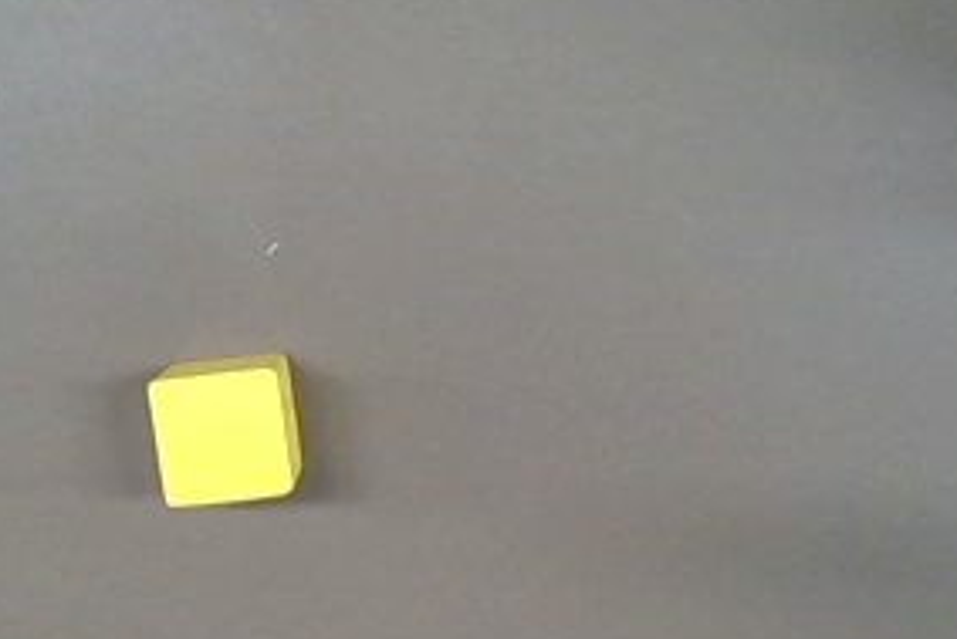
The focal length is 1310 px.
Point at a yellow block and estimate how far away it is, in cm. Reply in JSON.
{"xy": [224, 414], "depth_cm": 48.9}
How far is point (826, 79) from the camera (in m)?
0.500
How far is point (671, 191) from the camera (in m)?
0.512
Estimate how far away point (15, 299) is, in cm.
53.7
